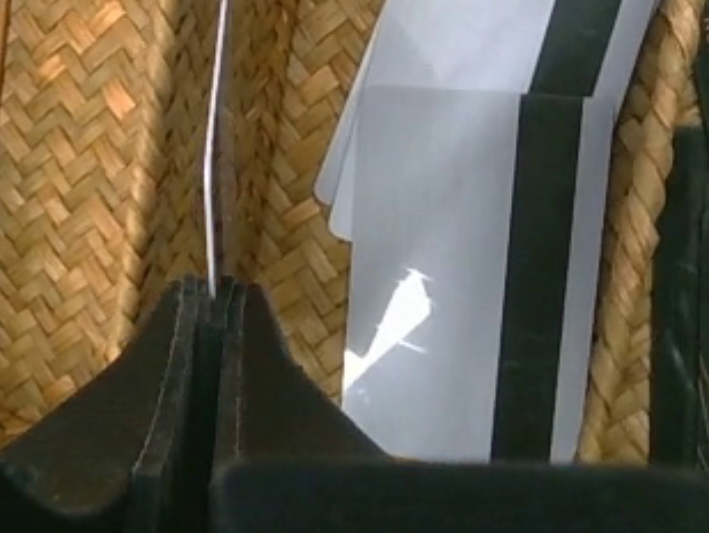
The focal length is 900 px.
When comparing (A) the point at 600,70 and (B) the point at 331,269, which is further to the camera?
(B) the point at 331,269

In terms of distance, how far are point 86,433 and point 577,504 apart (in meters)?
0.06

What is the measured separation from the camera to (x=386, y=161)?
8.08 inches

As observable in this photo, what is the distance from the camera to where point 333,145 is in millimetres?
209

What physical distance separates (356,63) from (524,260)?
2.29 inches

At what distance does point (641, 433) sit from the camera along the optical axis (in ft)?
0.66

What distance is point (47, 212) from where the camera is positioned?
0.24 meters

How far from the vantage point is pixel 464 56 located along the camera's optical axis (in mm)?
195

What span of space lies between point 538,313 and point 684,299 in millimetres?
29

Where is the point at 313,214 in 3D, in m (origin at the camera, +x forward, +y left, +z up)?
(0.215, 0.010, 0.012)

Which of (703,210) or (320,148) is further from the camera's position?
(320,148)

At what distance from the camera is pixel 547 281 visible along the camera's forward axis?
0.20 metres

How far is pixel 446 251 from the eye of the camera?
20.4 cm

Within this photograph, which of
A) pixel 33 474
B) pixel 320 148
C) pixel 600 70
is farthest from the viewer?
pixel 320 148

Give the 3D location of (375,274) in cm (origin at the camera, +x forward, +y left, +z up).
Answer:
(21.1, -0.4, -0.2)

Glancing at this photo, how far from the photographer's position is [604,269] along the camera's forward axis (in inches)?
7.65

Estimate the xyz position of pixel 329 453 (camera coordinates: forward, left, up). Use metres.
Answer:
(0.080, 0.002, -0.016)

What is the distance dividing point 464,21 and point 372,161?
3.7cm

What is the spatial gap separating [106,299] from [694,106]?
5.86 inches

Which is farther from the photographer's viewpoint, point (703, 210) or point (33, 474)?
point (703, 210)

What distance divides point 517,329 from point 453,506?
17.1 centimetres

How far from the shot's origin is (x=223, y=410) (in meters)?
0.09

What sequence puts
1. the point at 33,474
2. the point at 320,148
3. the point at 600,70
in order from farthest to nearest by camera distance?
the point at 320,148, the point at 600,70, the point at 33,474
